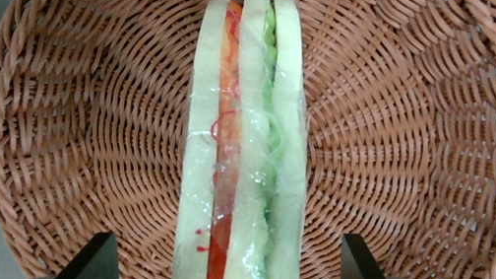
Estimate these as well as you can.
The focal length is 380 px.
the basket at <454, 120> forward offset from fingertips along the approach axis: 5.4 centimetres
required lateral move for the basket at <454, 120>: Right
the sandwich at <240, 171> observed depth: 14.7 centimetres
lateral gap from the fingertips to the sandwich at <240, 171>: Right 0.4 centimetres
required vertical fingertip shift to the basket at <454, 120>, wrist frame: Up 4.2 centimetres
